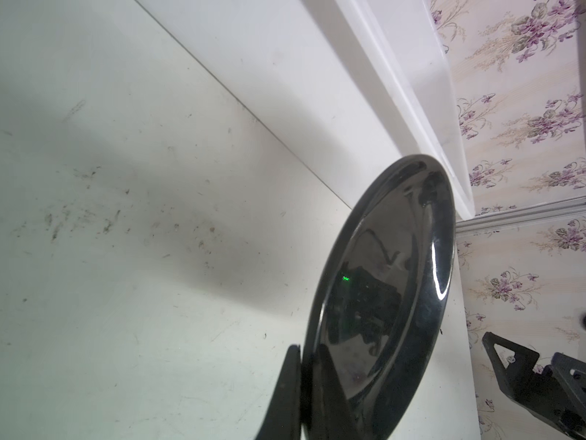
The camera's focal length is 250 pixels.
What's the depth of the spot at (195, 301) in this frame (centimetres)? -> 18.4 cm
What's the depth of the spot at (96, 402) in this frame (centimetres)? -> 14.0 cm
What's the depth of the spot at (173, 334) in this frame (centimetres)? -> 17.1 cm
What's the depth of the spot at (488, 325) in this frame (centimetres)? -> 72.7 cm
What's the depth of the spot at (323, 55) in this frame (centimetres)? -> 17.1 cm
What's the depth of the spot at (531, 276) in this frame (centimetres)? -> 69.7 cm
